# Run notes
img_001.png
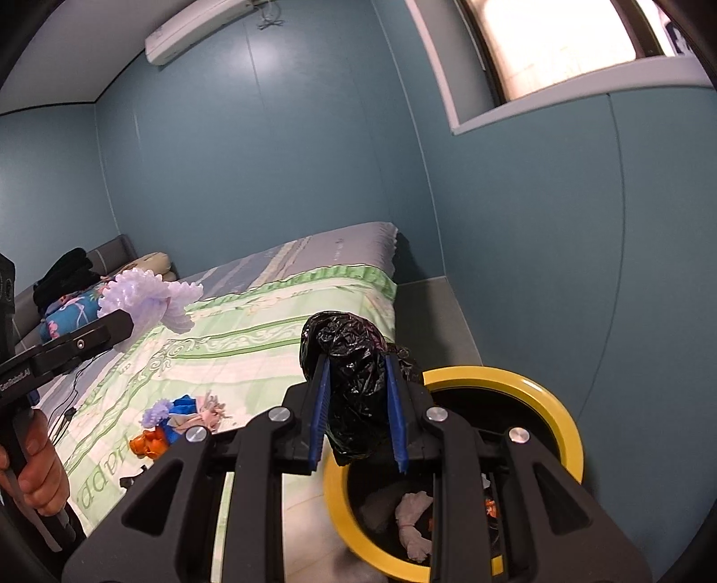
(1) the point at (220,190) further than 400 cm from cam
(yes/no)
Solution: No.
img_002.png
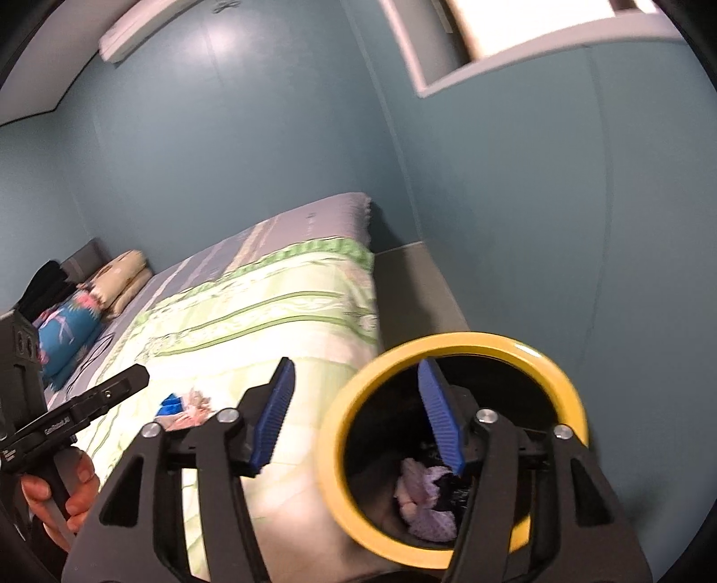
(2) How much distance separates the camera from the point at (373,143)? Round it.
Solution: 145 cm.
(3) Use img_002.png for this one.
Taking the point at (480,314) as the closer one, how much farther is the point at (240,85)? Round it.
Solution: 38 cm.
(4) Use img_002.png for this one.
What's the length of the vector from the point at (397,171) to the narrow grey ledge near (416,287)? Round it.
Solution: 71 cm.
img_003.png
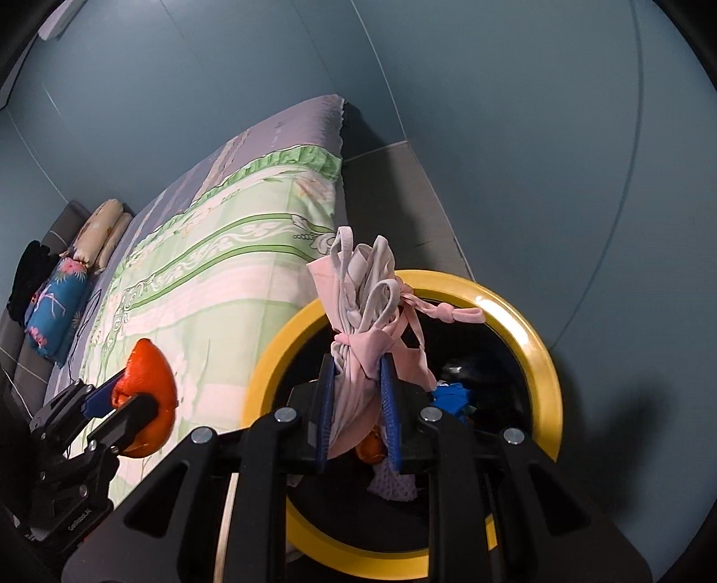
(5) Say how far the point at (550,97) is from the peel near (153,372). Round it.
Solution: 35 cm.
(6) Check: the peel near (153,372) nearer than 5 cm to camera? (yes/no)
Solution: No.
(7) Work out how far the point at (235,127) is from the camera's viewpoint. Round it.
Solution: 131 cm.
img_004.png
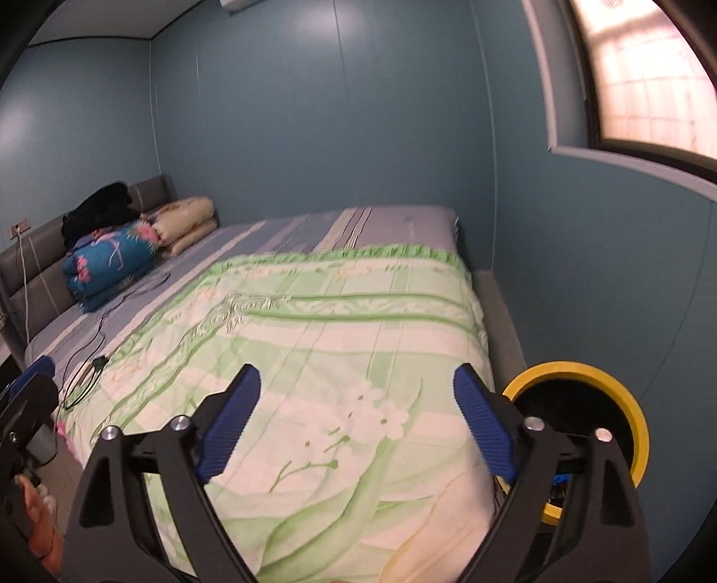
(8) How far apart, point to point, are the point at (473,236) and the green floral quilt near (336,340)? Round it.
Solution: 144 cm.
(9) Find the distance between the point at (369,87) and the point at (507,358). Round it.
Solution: 166 cm.
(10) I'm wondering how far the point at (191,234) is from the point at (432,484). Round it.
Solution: 204 cm.
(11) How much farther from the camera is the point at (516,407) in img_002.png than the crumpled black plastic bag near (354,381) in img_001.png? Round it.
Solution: 18 cm.
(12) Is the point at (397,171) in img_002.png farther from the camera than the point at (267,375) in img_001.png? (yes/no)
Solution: Yes.
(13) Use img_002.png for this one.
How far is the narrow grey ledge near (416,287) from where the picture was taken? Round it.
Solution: 140 cm.
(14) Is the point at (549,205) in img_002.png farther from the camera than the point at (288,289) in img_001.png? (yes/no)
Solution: No.
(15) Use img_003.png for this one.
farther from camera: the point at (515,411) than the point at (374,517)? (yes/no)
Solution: No.
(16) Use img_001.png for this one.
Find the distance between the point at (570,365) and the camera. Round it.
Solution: 33 cm.
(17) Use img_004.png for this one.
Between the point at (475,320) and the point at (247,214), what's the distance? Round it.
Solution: 189 cm.
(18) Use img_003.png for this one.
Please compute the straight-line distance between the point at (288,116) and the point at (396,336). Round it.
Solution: 132 cm.
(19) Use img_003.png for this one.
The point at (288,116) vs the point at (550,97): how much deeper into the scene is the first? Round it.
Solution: 93 cm.
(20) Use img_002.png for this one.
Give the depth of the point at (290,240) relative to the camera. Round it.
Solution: 108 cm.
